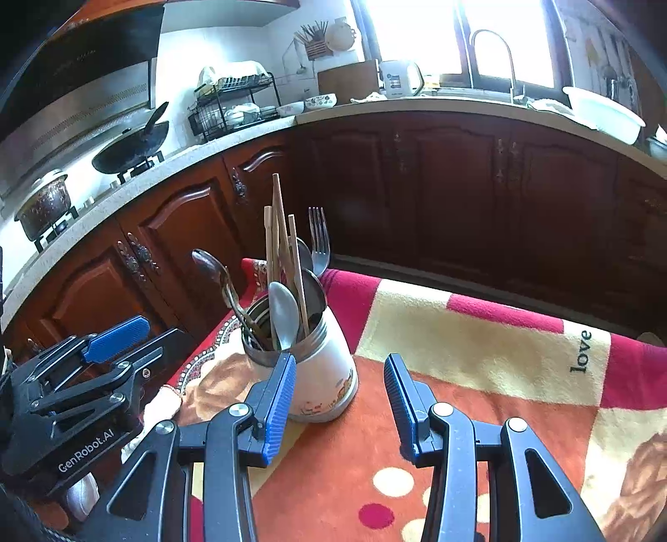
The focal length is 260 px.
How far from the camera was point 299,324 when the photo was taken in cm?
21.5

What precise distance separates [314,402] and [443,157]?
84.0 cm

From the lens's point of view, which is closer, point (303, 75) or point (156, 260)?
point (156, 260)

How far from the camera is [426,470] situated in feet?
0.672

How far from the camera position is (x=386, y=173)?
2.881ft

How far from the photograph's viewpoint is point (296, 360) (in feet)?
0.668

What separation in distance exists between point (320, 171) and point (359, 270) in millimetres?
495

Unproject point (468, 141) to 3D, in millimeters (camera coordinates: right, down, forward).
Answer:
(422, -496, 633)

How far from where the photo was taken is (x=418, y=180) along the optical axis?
0.830 m

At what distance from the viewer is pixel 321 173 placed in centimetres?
101.6

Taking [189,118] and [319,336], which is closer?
[319,336]

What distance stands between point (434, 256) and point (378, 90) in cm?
94.2

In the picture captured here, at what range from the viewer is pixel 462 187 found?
0.757 metres

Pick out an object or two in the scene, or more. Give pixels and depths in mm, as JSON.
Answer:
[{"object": "blanket", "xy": [479, 375], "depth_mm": 261}, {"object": "holder", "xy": [323, 375], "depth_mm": 224}]

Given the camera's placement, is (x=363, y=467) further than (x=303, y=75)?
No

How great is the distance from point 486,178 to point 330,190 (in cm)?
64.6

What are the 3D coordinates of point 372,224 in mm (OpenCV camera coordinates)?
(156, -310, 1078)

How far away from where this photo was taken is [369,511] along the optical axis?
7.25 inches
